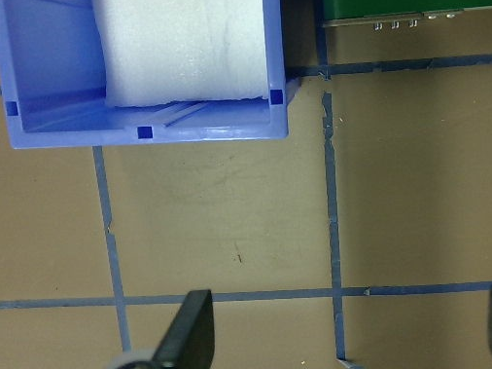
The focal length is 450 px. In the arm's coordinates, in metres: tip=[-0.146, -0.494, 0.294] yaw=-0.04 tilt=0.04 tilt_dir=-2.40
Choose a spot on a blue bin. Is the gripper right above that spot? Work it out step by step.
Blue bin: at (51, 57)
Going straight down, the gripper lands at: (333, 152)
Gap right in the picture: about -0.223 m
Gap up in the picture: about 0.096 m
Picture right, in the arm's axes = (cos(yaw), sin(yaw)) = (cos(-0.04), sin(-0.04)) = (0.999, -0.040)
Picture up, in the arm's axes = (-sin(yaw), cos(yaw)) = (0.040, 0.999)
Move = gap right * picture right + gap up * picture up = -0.223 * (0.999, -0.040) + 0.096 * (0.040, 0.999) = (-0.219, 0.105) m
Target = tip + move = (-0.146, -0.494) + (-0.219, 0.105) = (-0.365, -0.389) m
Length of the move = sqrt((-0.219)^2 + 0.105^2) = 0.243 m
Lined up (within 0.02 m)? 0.243 >= 0.02, so no
